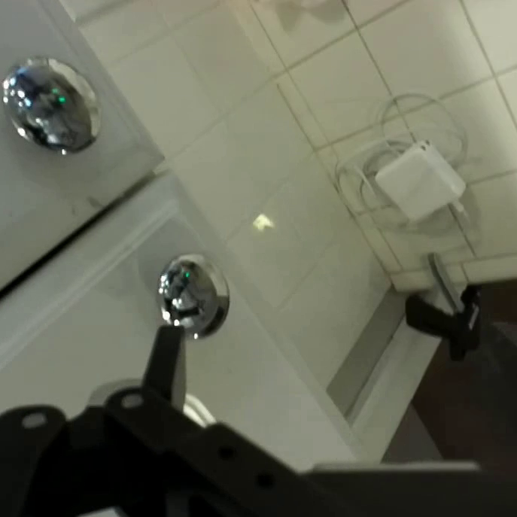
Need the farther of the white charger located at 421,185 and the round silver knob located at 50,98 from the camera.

the white charger

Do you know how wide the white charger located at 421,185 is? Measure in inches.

3.3 inches

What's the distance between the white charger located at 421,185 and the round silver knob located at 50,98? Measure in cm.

56.8 centimetres

